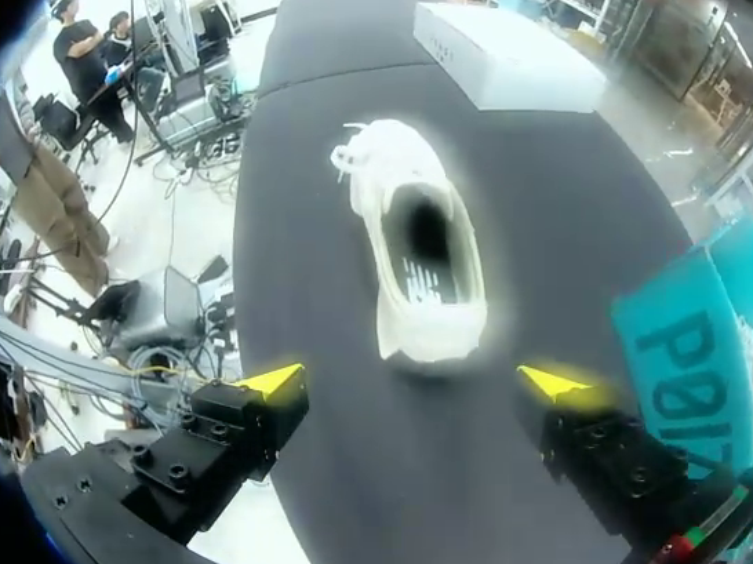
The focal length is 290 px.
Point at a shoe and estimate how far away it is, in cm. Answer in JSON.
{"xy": [421, 288], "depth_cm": 25.2}
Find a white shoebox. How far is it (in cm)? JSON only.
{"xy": [510, 65], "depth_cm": 35.1}
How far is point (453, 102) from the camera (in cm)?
43.3
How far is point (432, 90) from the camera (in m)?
0.45
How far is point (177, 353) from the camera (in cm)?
74.2
